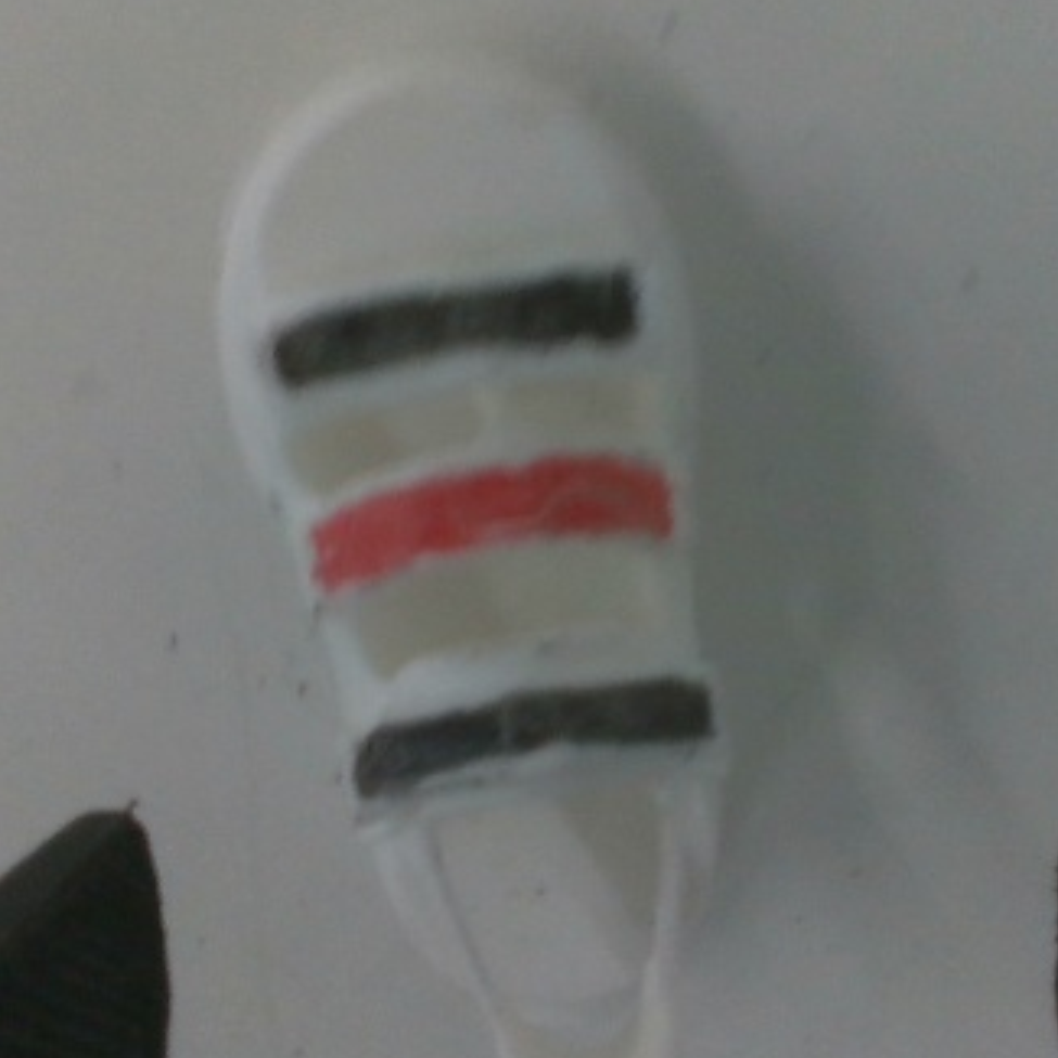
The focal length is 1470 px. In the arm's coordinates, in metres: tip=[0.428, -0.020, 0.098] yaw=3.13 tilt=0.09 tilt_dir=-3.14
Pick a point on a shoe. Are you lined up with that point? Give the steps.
Shoe: at (489, 639)
Going straight down, the gripper lands at: (573, 619)
Error right in the picture ≈ -0.009 m
Error up in the picture ≈ -0.002 m
Picture right, in the arm's axes = (cos(yaw), sin(yaw)) = (cos(3.13), sin(3.13)) = (-1.000, 0.012)
Picture up, in the arm's axes = (-sin(yaw), cos(yaw)) = (-0.012, -1.000)
Move = error right × picture right + error up × picture up = -0.009 × (-1.000, 0.012) + (-0.002) × (-0.012, -1.000) = (0.009, 0.002) m
Goal = tip + move = (0.428, -0.020) + (0.009, 0.002) = (0.437, -0.018) m
Length of the move = √(0.009² + 0.002²) = 0.009 m
Lined up (within 0.02 m)? 0.009 < 0.02, so yes
